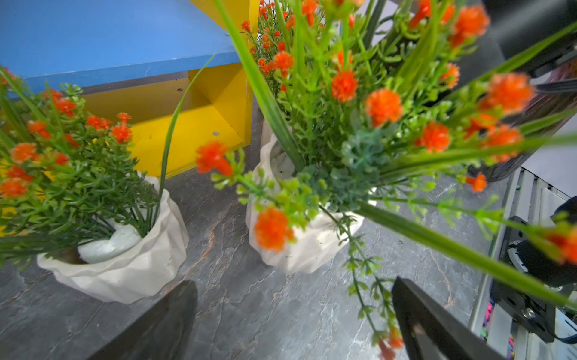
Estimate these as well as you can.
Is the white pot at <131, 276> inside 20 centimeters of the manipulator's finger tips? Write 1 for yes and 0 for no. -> 1
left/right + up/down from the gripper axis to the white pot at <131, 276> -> left 12.3 centimeters; down 4.7 centimeters
